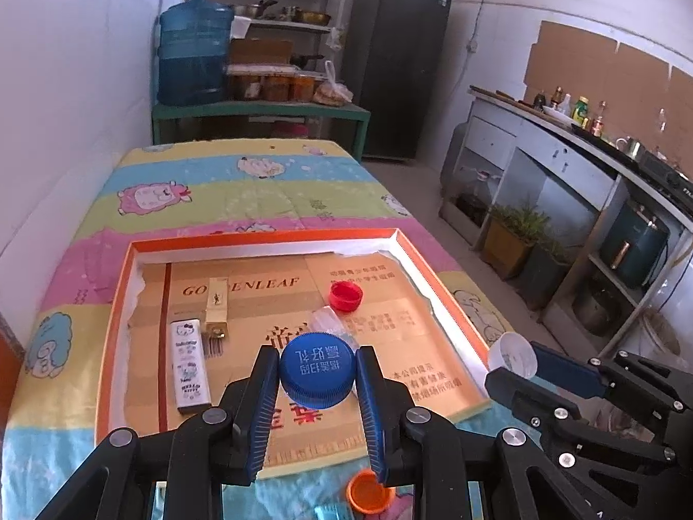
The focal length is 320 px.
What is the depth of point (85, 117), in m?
0.35
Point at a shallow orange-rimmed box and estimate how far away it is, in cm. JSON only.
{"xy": [268, 238], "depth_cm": 32.6}
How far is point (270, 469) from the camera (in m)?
0.17
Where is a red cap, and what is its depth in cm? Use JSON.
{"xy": [343, 296], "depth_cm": 30.0}
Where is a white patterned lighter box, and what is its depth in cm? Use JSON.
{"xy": [188, 365], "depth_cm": 21.0}
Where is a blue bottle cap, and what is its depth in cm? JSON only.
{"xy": [318, 367], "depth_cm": 11.2}
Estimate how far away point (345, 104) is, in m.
1.16
